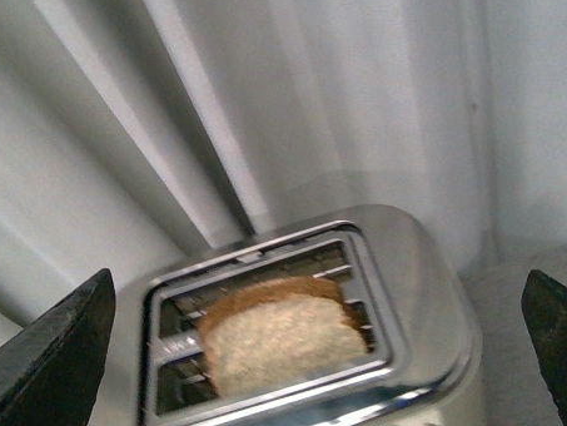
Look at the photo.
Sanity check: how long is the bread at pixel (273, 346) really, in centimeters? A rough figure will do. 10 cm
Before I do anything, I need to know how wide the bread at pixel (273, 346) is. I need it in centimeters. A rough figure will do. 6 cm
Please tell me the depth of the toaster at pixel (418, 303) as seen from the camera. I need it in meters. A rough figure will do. 0.29 m
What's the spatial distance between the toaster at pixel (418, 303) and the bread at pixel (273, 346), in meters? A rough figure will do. 0.09 m
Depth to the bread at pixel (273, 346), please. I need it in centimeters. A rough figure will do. 30 cm
